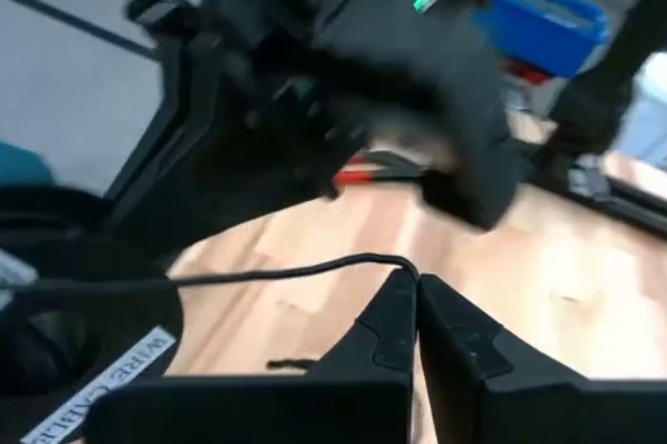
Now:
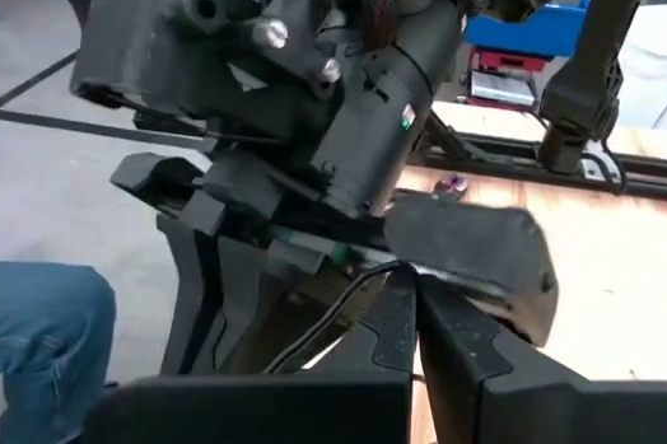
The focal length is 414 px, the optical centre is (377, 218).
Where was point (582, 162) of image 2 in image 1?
[572, 173]
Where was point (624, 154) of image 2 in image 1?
[610, 176]
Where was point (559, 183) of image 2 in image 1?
[549, 189]
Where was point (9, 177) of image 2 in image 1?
out of view
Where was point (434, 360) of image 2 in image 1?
on the gripper
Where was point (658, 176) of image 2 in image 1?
[636, 204]
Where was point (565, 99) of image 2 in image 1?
[578, 105]
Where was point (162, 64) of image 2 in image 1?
moved
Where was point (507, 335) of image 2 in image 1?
on the gripper
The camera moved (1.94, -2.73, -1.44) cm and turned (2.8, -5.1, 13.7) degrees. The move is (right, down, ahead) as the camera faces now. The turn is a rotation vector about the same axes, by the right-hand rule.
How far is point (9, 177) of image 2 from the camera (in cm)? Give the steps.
Same point in image 1: out of view, so can't triangulate
Depth ≈ 164.8 cm
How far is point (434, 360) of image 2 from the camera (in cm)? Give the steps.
Same point in image 1: it moves with the camera, so can't triangulate
Depth ≈ 8.2 cm
